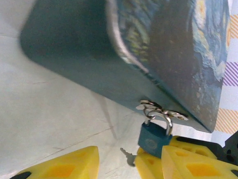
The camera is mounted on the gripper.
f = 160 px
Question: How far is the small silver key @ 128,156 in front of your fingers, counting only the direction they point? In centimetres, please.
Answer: 6 cm in the pointing direction.

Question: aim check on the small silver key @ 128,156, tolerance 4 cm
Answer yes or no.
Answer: no

